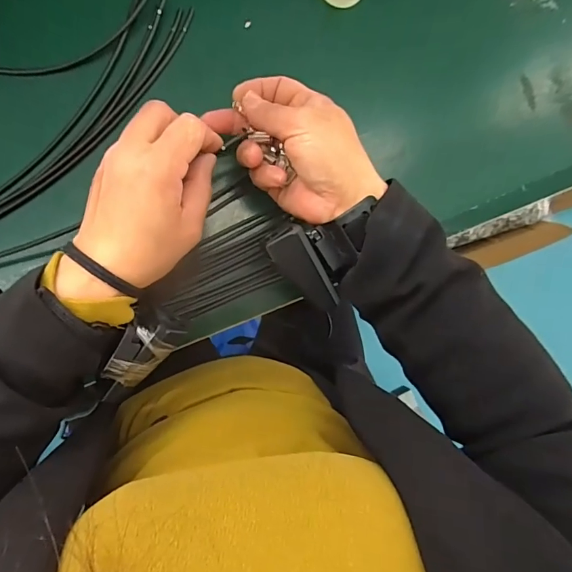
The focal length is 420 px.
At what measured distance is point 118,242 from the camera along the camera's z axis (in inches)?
9.55

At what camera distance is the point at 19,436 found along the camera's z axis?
23.1 centimetres

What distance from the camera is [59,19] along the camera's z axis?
1.361 ft

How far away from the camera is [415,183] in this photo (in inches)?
23.63

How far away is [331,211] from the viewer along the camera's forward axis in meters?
0.29

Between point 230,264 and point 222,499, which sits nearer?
point 222,499

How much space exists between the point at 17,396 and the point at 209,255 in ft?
0.59

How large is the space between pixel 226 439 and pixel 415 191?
455mm

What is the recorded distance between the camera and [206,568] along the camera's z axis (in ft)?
0.50

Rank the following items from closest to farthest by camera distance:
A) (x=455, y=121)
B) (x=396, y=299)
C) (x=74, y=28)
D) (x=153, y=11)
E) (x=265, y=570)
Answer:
(x=265, y=570)
(x=396, y=299)
(x=153, y=11)
(x=74, y=28)
(x=455, y=121)

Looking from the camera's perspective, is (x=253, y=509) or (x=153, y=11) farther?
(x=153, y=11)

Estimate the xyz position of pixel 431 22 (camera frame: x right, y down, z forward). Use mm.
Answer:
(165, -303, 528)

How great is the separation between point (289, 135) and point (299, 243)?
7.1 cm

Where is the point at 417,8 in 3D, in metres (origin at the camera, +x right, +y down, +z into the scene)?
(0.150, -0.319, 0.529)

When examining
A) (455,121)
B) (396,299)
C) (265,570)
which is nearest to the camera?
(265,570)

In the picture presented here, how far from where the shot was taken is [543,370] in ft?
0.92

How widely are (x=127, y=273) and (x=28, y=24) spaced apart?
30.9 cm

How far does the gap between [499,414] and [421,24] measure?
0.47 m

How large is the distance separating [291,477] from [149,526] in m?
0.07

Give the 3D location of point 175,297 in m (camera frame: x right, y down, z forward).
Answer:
(-0.093, 0.010, 0.343)

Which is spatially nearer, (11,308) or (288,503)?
(288,503)

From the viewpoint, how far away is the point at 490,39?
503 mm

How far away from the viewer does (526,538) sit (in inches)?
7.83
